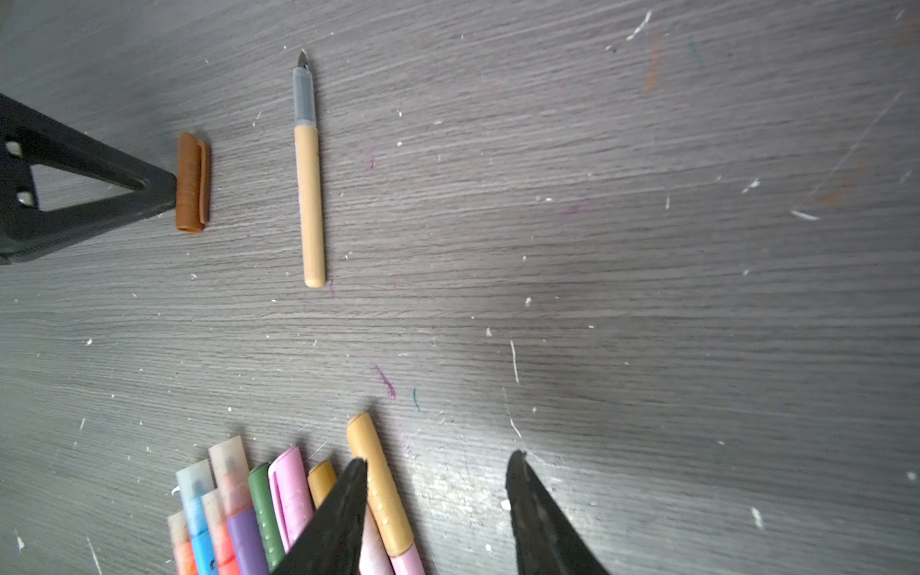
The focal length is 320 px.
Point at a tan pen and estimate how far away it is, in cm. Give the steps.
Pixel: (304, 106)
Opposite edges: (301, 52), (315, 287)
Apparent span = sqrt((315 - 301)^2 + (287 - 52)^2) = 235 px
True span: about 12.7 cm
Depth = focal length * true span / apparent span = 320 * 12.7 / 235 = 17.3 cm
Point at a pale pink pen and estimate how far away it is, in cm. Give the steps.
Pixel: (289, 486)
Opposite edges: (272, 503), (310, 495)
Apparent span = sqrt((310 - 272)^2 + (503 - 495)^2) = 39 px
True span: about 2.0 cm
Depth = focal length * true span / apparent span = 320 * 2.0 / 39 = 16.4 cm
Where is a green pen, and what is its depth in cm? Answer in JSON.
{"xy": [260, 489], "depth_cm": 16.9}
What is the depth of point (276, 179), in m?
0.19
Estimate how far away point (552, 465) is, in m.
0.13
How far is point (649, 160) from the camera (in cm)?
12.6
